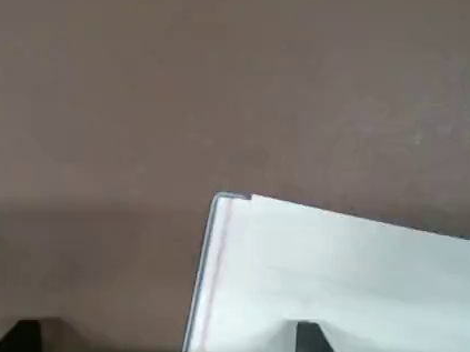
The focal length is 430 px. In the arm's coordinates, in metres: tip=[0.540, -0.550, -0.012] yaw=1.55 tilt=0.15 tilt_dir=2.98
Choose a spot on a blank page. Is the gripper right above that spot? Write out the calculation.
Blank page: pixel (433, 314)
Where the gripper would land: (170, 327)
Offset right in the image ≈ 0.086 m
Offset up in the image ≈ 0.009 m
Image right, in the arm's axes = (cos(yaw), sin(yaw)) = (cos(1.55), sin(1.55)) = (0.021, 1.000)
Image up, in the arm's axes = (-sin(yaw), cos(yaw)) = (-1.000, 0.021)
Move = offset right * image right + offset up * image up = 0.086 * (0.021, 1.000) + 0.009 * (-1.000, 0.021) = (-0.007, 0.086) m
New position = tip + move = (0.540, -0.550) + (-0.007, 0.086) = (0.533, -0.464) m
Distance to move = sqrt((-0.007)^2 + 0.086^2) = 0.086 m
Lined up (within 0.02 m)? 0.086 >= 0.02, so no
